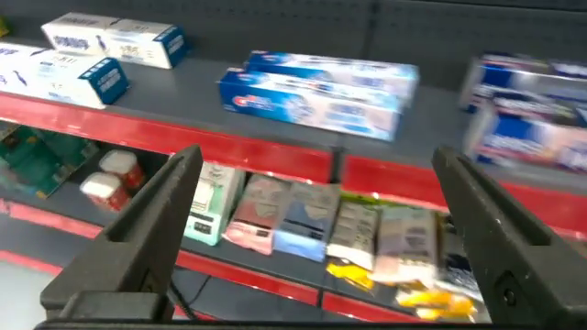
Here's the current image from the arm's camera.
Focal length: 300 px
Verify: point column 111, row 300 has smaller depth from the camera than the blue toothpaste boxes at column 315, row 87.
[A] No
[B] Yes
B
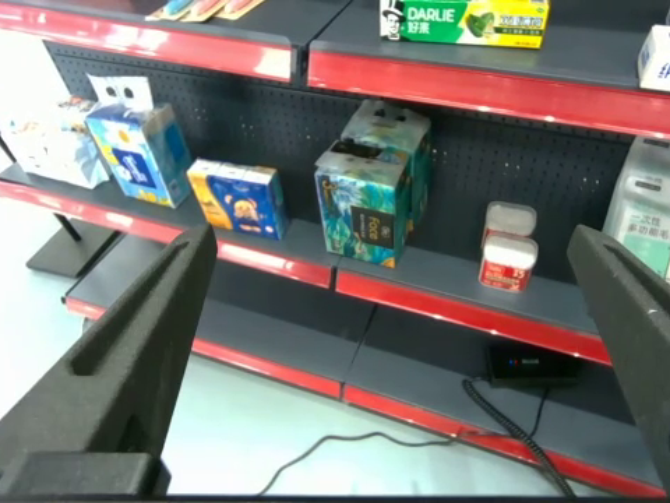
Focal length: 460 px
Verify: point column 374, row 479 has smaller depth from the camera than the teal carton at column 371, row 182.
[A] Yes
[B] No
B
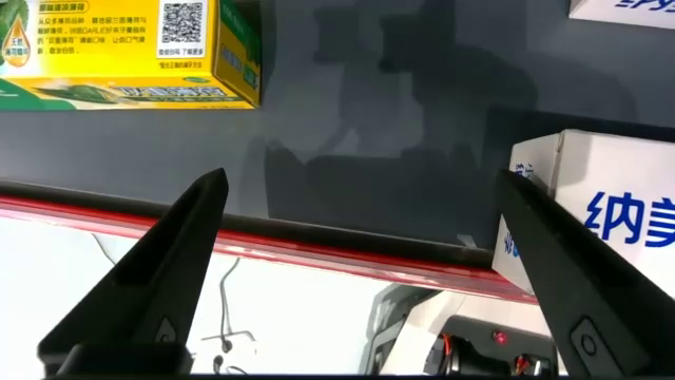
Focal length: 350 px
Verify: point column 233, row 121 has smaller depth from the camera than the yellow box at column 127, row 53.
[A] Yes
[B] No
B
